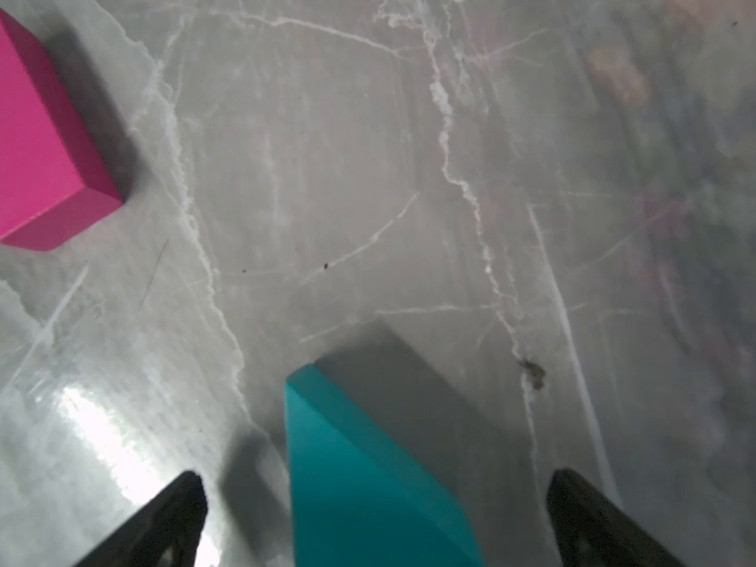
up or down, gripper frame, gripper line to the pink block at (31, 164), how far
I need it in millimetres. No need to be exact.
In the gripper frame, the vertical correction needed to align with the pink block at (31, 164) is 74 mm up.

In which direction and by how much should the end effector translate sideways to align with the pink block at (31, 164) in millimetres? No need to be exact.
Compared with the fingertips, the pink block at (31, 164) sits off to the side by 96 mm left.

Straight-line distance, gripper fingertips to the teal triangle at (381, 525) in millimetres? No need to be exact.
The teal triangle at (381, 525) sits 16 mm from the gripper's fingertips.

